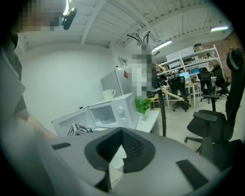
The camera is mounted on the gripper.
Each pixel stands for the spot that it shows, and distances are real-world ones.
Going straight from point 109,67 to point 118,130 covers 72 inches.
Of the two, point 118,130 and point 150,136, the farther is point 118,130.
From the viewpoint of this photo, point 109,67 is 63 inches away.
